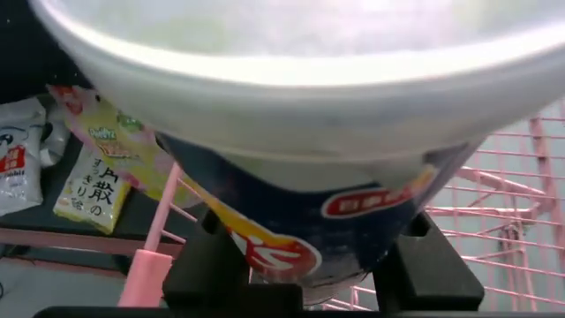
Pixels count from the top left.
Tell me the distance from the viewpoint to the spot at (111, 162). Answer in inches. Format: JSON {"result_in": 16.1}
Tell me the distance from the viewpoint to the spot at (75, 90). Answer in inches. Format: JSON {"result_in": 13.7}
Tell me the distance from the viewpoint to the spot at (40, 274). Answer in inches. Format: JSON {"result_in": 40.1}
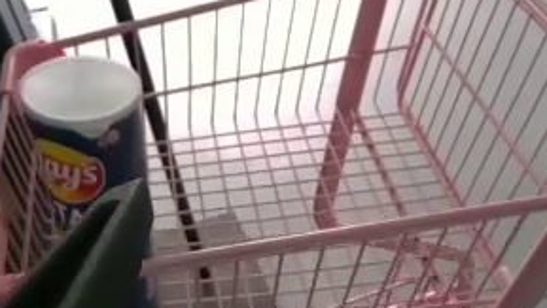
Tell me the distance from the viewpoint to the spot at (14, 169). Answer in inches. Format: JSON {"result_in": 20.8}
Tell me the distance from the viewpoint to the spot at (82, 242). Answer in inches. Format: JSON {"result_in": 4.2}
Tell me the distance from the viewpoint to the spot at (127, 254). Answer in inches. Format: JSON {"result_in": 4.5}
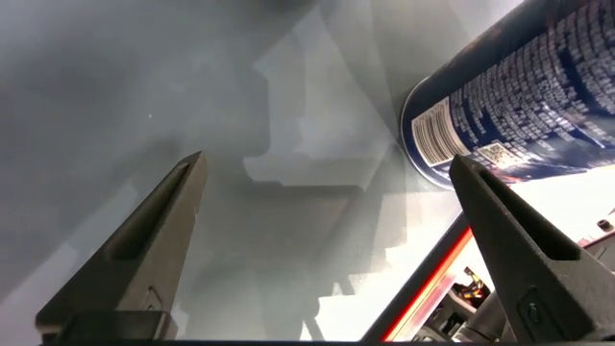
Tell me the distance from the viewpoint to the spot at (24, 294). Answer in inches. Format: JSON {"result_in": 6.1}
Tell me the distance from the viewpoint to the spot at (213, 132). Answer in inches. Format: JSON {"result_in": 6.8}
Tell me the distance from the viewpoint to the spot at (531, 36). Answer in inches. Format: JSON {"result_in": 3.4}
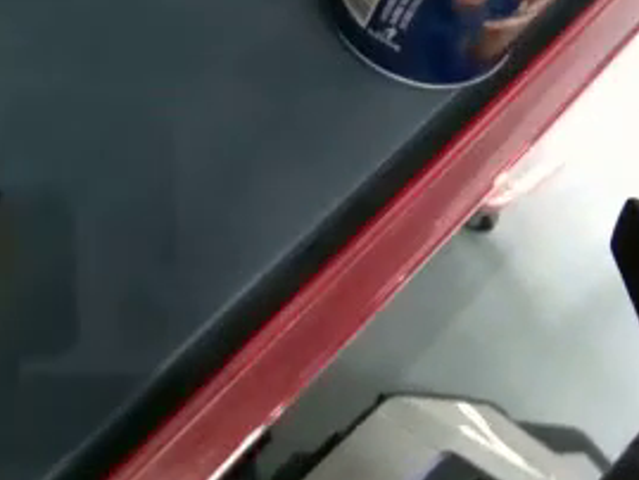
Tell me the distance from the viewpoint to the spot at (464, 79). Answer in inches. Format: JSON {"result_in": 10.0}
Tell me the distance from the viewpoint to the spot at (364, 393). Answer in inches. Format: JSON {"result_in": 48.6}
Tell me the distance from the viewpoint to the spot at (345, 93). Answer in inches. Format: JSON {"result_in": 9.7}
